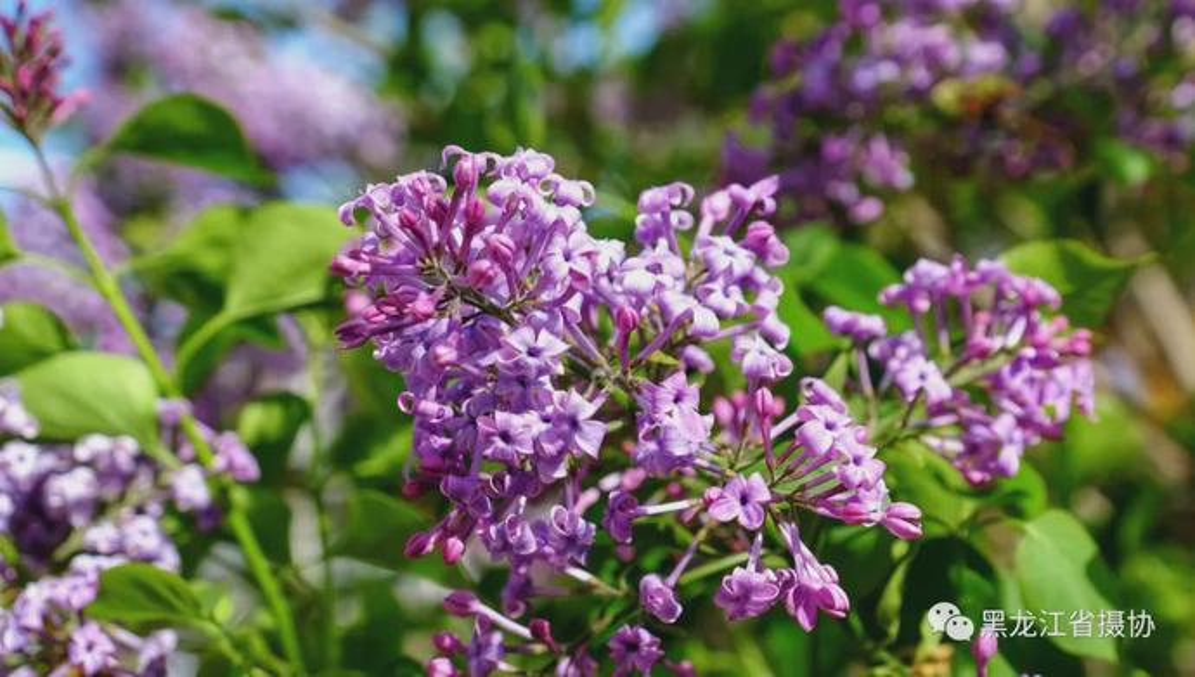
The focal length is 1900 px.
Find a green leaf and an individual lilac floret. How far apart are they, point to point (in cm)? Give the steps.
Green leaf: at (264, 264), depth: about 45.3 cm
Individual lilac floret: at (809, 584), depth: about 34.7 cm
Difference across the image: about 13.4 cm
Depth difference = 45.3 - 34.7 = 10.6 cm
Straight-line distance = sqrt(difference across the image^2 + depth difference^2) = sqrt(13.4^2 + 10.6^2) = 17.1 cm
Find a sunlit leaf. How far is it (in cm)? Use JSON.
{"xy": [191, 137], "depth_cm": 46.4}
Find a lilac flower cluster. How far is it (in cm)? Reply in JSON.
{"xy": [975, 361], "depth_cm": 39.8}
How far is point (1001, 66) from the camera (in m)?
0.57
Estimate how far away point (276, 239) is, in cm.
45.2
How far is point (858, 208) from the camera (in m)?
0.54
